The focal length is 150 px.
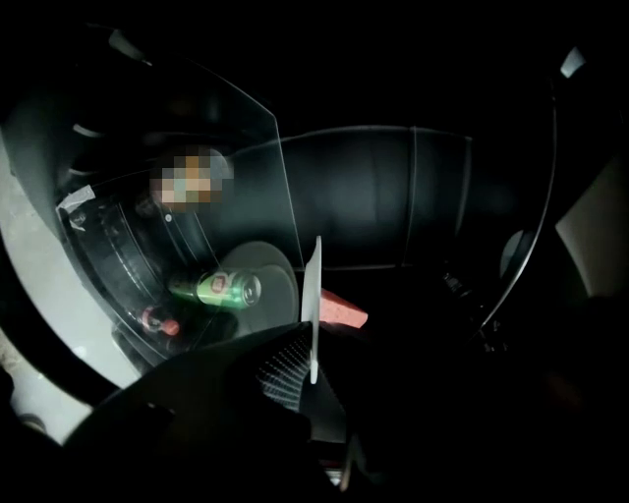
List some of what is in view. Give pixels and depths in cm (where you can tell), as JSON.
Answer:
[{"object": "red watermelon slice", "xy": [344, 311], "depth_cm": 14.8}, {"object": "red-capped bottle", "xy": [162, 323]}, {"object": "green can", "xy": [223, 288]}, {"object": "plate", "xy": [313, 296]}]

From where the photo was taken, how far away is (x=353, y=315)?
149mm
